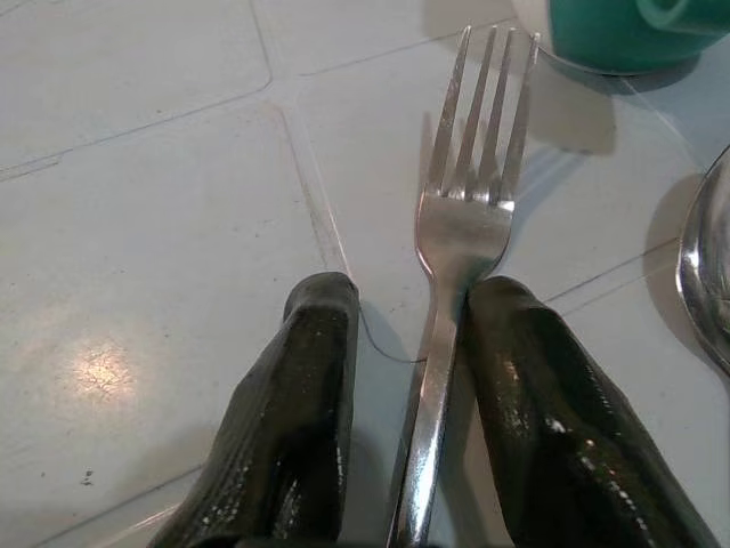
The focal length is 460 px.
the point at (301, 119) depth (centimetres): 14.2
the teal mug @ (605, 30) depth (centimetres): 12.7
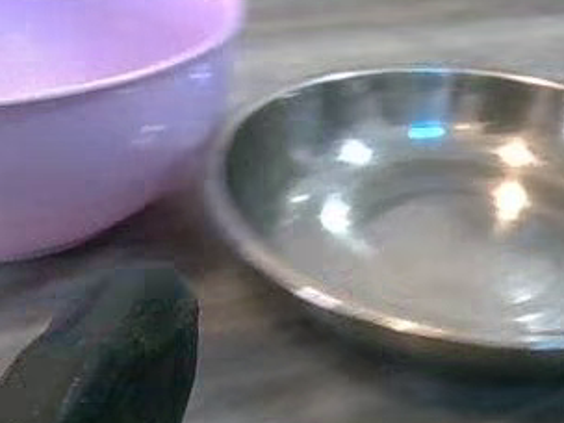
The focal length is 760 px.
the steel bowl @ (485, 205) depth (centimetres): 24.3
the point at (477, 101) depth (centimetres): 26.6
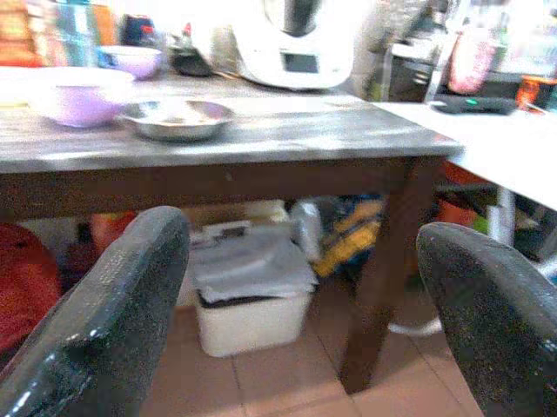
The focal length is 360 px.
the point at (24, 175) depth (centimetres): 39.3
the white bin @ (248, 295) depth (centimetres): 91.5
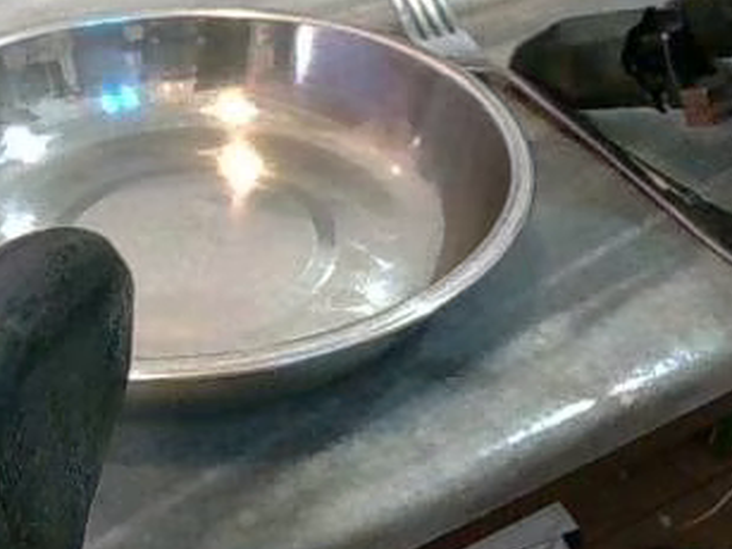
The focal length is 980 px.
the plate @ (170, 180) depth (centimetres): 25.6
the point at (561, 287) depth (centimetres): 23.3
